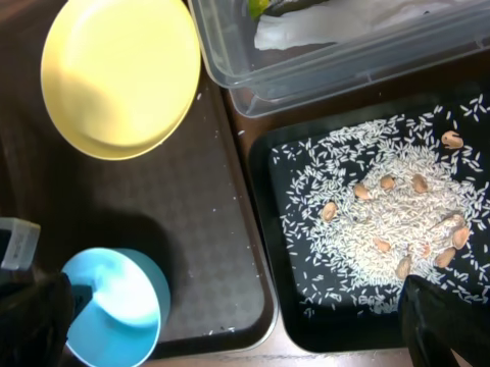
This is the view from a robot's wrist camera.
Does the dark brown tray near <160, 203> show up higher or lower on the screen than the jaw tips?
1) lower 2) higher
2) higher
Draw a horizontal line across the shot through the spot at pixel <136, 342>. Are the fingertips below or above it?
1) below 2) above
2) above
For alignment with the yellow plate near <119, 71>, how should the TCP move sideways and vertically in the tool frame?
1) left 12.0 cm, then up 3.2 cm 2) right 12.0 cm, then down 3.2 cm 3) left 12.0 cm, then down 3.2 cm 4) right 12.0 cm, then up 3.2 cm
1) left 12.0 cm, then up 3.2 cm
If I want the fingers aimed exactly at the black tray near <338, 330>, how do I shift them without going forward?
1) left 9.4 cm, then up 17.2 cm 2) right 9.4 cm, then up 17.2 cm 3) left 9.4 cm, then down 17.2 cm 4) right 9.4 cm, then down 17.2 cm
4) right 9.4 cm, then down 17.2 cm
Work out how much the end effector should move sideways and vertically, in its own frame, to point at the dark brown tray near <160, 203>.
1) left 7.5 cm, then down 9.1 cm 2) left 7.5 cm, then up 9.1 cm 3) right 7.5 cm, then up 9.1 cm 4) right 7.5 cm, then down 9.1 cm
1) left 7.5 cm, then down 9.1 cm
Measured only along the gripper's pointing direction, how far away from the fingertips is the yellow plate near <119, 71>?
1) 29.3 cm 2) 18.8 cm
1) 29.3 cm
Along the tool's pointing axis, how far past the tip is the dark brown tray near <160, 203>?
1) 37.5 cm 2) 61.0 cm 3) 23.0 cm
3) 23.0 cm
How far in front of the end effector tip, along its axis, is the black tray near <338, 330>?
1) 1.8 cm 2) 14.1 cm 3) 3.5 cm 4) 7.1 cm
2) 14.1 cm
